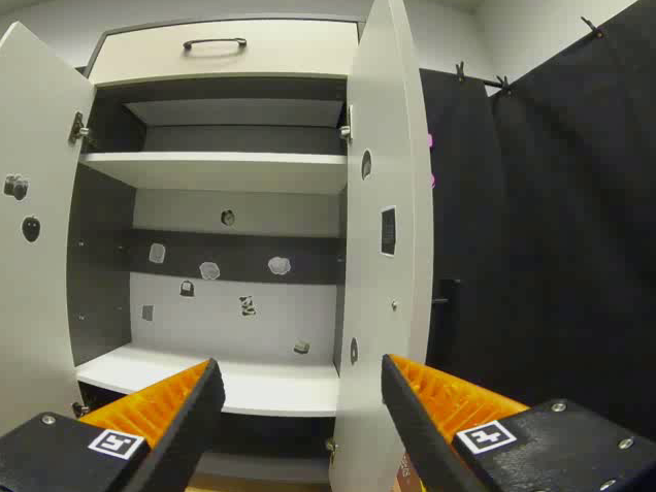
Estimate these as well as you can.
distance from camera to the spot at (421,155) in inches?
8.7 in
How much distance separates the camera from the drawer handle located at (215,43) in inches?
18.4 in
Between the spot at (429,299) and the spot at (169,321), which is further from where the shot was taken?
the spot at (169,321)
